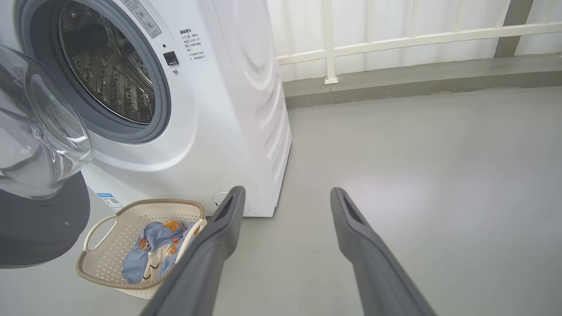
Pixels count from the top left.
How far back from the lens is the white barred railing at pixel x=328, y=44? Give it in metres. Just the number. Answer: 1.061
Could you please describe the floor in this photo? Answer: A smooth, plain grey floor.
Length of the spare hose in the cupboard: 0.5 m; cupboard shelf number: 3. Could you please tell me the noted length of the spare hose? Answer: 0.5 m
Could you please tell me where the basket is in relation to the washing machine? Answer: The basket is on the floor next to the washing machine, near its open door.
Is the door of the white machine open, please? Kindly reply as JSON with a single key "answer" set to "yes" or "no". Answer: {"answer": "yes"}
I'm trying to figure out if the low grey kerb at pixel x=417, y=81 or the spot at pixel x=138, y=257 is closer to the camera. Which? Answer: spot at pixel x=138, y=257
